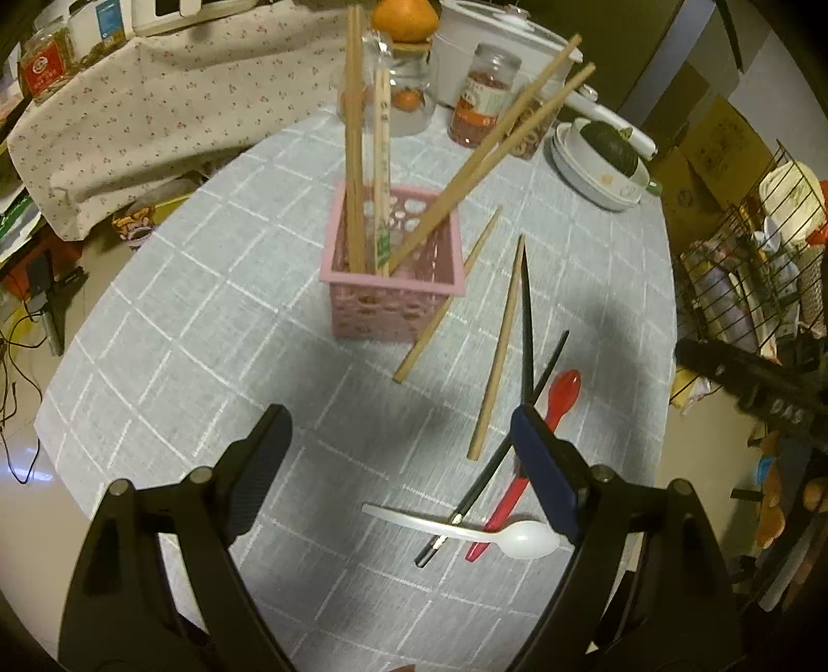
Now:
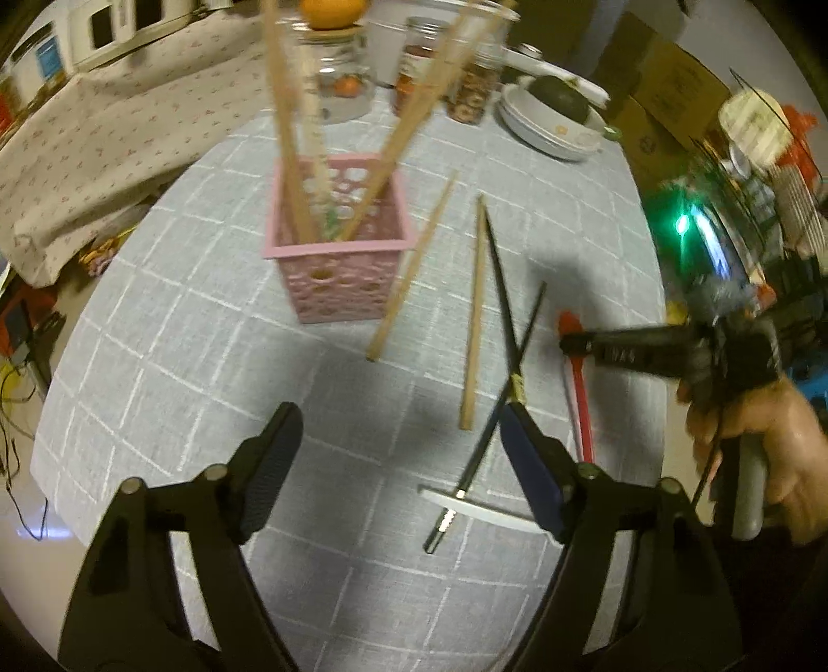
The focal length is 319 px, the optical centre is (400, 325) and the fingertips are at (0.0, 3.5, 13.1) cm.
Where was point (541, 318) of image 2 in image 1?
[559, 365]
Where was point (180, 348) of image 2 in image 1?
[212, 338]
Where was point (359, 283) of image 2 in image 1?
[401, 312]
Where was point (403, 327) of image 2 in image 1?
[432, 355]
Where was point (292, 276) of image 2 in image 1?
[340, 297]
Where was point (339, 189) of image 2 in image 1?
[396, 217]
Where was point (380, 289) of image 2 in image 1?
[419, 320]
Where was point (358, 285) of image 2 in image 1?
[400, 313]
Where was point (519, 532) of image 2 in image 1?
[505, 557]
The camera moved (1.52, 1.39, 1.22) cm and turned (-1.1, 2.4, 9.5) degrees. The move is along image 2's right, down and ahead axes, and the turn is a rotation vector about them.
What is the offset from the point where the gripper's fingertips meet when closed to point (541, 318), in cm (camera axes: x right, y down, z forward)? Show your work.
In image 1: (559, 365)
Lens distortion: too large to triangulate
Depth ≈ 26.2 cm
Right of the camera ≈ 12.5 cm
Down from the camera ≈ -0.7 cm
Offset = (right, down, depth) - fingertips = (12.5, -0.7, 26.2) - (0.0, 3.5, 13.1) = (12.5, -4.2, 13.1) cm
If I closed now, would that point be between the fingertips? no
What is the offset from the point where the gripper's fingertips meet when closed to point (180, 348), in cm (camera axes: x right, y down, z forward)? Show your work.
In image 1: (212, 338)
Lens distortion: too large to triangulate
Depth ≈ 20.5 cm
Right of the camera ≈ -17.1 cm
Down from the camera ≈ 1.8 cm
Offset = (right, down, depth) - fingertips = (-17.1, 1.8, 20.5) - (0.0, 3.5, 13.1) = (-17.1, -1.7, 7.4) cm
If I closed now, would that point be between the fingertips? no
